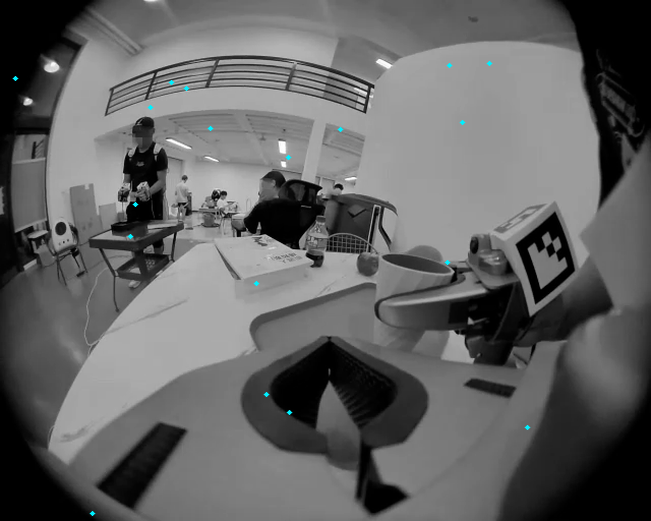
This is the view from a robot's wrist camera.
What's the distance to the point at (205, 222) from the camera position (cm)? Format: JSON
{"answer_cm": 412}
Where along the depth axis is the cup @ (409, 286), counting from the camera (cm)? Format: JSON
{"answer_cm": 13}
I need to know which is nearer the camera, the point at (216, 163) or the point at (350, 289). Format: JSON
{"answer": "point at (350, 289)"}
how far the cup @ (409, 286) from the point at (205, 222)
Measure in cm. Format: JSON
{"answer_cm": 575}
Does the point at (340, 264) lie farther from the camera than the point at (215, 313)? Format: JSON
{"answer": true}
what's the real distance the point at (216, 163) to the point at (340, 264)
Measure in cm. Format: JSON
{"answer_cm": 585}
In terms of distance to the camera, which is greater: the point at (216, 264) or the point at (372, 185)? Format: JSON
{"answer": "point at (372, 185)"}
